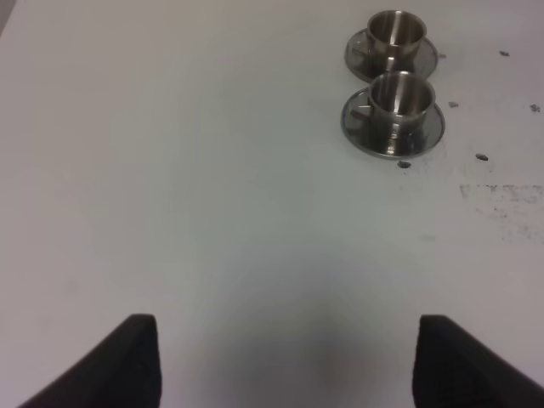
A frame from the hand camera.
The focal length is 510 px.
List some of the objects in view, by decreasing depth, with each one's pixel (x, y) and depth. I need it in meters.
stainless steel saucer: [426, 60], 0.521 m
stainless steel cup: [395, 37], 0.517 m
stainless steel cup: [399, 102], 0.468 m
stainless steel saucer: [356, 127], 0.467 m

